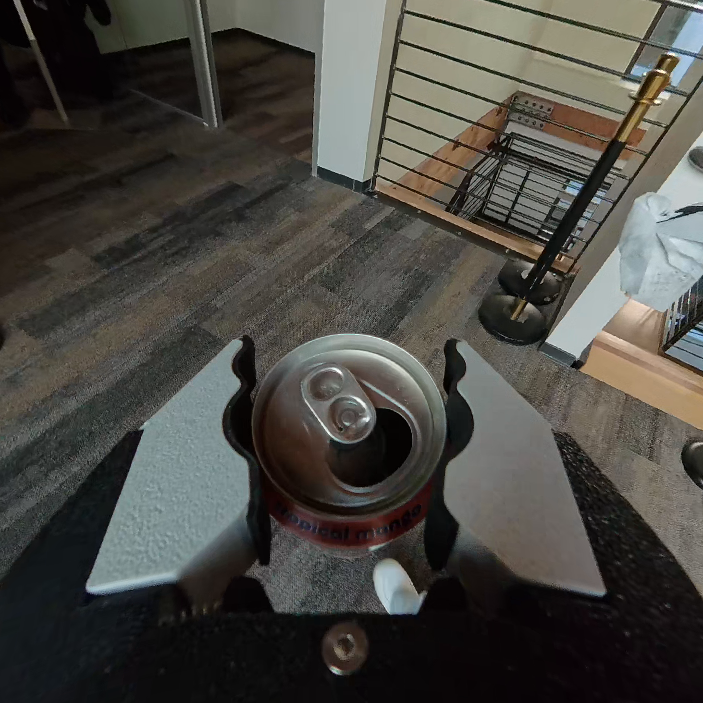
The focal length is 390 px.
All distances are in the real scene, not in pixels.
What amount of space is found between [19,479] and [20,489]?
1.32 inches

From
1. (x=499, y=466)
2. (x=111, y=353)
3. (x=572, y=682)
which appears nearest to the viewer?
(x=572, y=682)

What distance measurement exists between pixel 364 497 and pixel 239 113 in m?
3.767

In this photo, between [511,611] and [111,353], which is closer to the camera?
[511,611]

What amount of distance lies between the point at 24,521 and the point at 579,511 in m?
1.510

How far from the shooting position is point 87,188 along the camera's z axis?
2283mm

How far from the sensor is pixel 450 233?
2.418m

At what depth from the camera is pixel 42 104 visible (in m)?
2.919

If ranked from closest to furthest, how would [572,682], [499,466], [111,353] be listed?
[572,682] < [499,466] < [111,353]

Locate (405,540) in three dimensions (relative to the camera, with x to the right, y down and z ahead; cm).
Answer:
(16.6, 57.7, 113.2)

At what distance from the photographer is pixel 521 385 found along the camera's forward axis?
1.673 meters

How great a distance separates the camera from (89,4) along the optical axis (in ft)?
9.183

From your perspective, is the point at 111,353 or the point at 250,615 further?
the point at 111,353

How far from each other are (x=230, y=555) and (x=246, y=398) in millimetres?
47

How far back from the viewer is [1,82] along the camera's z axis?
8.661 feet

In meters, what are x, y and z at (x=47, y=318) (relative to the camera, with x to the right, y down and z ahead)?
(-1.258, -0.132, 1.617)

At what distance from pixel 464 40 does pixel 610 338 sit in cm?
199.1

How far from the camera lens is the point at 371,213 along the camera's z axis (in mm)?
2460

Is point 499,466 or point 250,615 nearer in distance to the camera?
point 250,615

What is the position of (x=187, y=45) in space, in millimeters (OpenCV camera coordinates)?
(-1650, -3068, 4176)

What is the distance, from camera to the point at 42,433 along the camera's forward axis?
4.216 ft

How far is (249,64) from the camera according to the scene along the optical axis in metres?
4.020

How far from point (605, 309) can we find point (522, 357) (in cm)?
37.5
